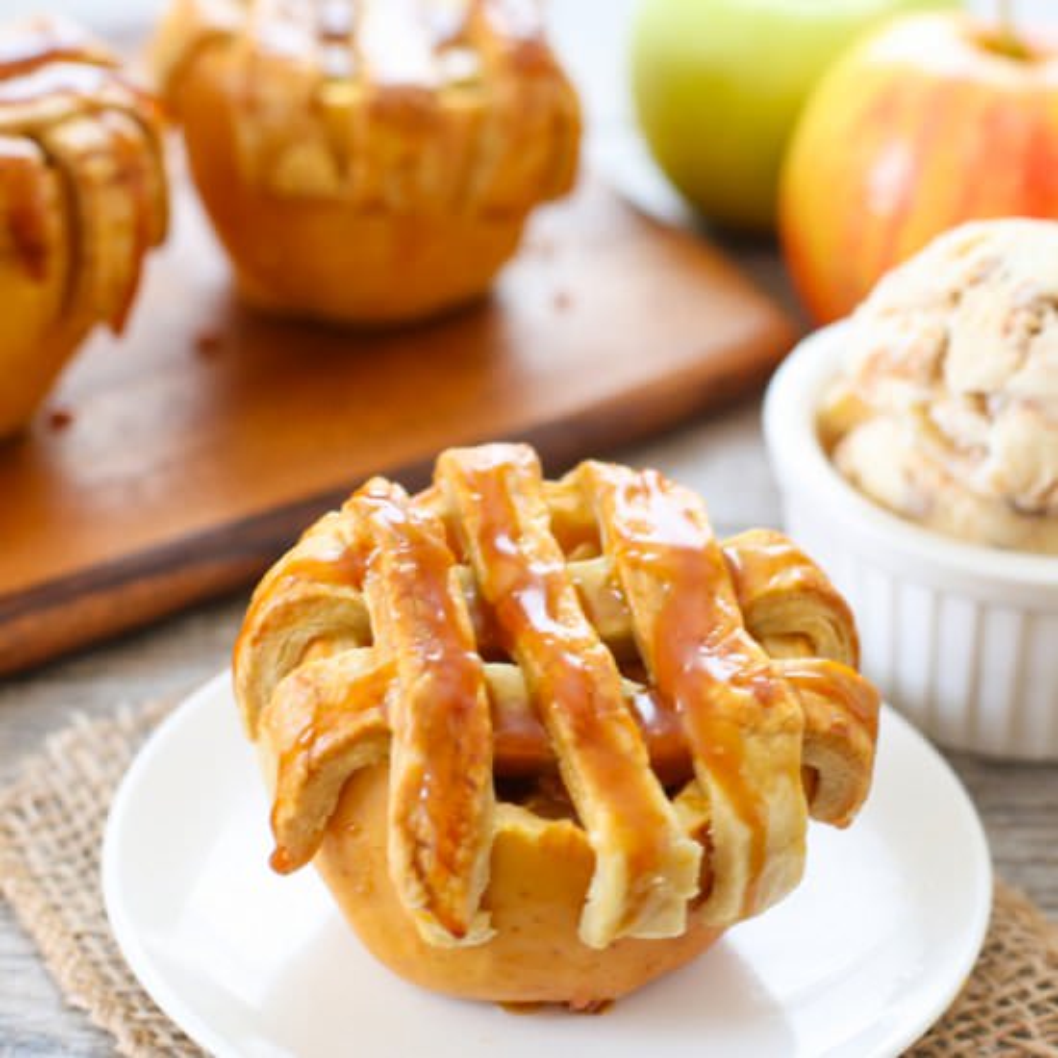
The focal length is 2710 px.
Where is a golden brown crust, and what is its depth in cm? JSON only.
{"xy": [558, 693], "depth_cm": 37.9}
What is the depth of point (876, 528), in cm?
47.0
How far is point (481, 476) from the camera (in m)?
0.417
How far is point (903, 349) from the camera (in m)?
0.469
